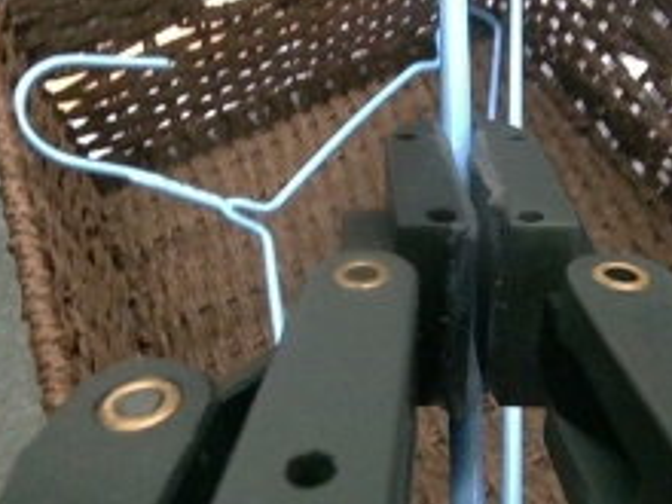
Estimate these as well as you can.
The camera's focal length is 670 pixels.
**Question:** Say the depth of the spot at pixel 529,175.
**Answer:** Approximately 9.5 cm.

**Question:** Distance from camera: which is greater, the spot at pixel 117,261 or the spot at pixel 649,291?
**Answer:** The spot at pixel 117,261 is further away.

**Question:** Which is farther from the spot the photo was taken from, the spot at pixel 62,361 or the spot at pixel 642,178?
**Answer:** The spot at pixel 642,178 is further away.

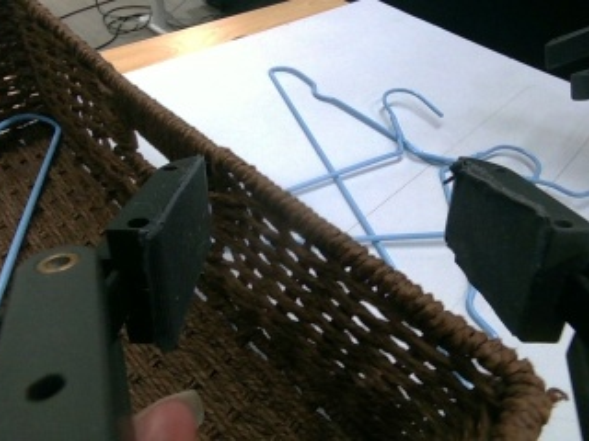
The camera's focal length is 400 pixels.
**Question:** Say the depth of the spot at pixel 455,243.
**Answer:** Approximately 11.1 cm.

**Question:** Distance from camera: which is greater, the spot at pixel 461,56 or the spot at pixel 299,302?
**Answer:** The spot at pixel 461,56 is further away.

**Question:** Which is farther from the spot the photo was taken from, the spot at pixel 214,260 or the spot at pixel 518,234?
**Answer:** The spot at pixel 214,260 is further away.

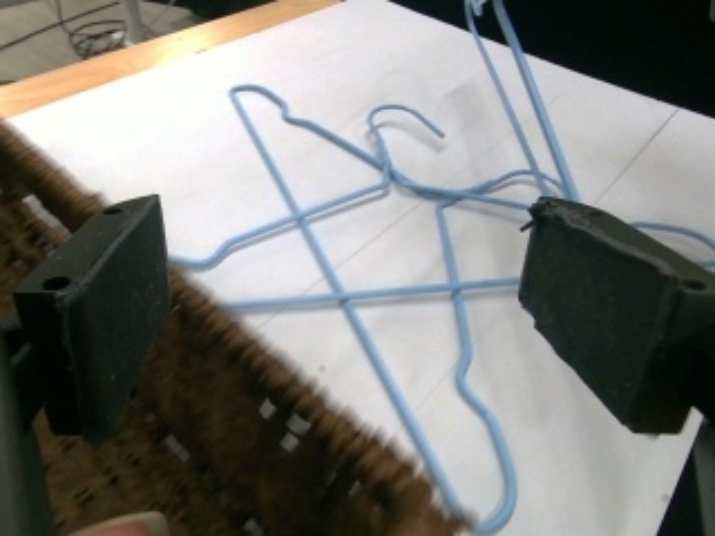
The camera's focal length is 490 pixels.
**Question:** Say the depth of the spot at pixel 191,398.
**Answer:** Approximately 16.5 cm.

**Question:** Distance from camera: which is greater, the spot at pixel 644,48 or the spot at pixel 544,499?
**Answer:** The spot at pixel 644,48 is further away.

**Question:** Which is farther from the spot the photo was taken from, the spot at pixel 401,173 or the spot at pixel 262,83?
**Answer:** The spot at pixel 262,83 is further away.

